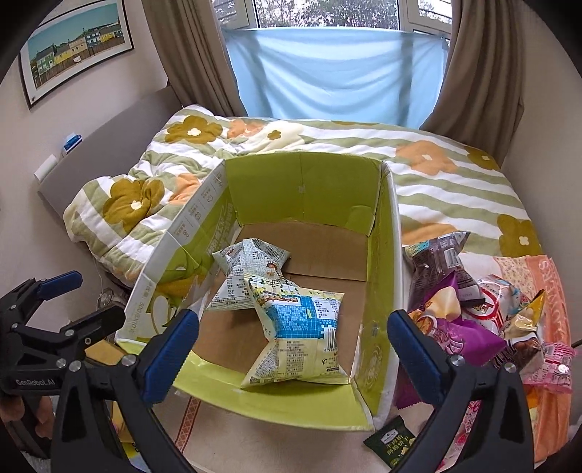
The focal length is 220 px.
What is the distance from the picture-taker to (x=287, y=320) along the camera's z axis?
206 millimetres

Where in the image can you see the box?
(382, 277)

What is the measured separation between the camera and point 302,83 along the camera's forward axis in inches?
40.56

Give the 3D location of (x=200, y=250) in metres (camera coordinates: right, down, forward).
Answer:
(-0.124, 0.002, 0.289)

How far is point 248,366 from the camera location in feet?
0.810

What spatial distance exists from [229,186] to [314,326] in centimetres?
25.1

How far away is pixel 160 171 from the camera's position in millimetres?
775

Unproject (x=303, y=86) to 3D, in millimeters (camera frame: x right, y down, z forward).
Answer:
(69, -938, 1044)

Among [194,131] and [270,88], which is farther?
[270,88]

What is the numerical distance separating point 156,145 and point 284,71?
822 mm

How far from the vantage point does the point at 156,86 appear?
3.071 ft

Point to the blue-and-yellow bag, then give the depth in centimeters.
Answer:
(302, 337), 20.2 centimeters

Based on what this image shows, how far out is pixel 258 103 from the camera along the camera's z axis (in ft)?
3.941

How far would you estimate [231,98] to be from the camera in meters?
1.110

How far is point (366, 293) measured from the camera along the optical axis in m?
0.278

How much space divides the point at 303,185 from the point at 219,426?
1.181ft

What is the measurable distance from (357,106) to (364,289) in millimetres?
1202

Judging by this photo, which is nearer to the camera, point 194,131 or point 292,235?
point 292,235

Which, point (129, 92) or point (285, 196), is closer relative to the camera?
point (285, 196)
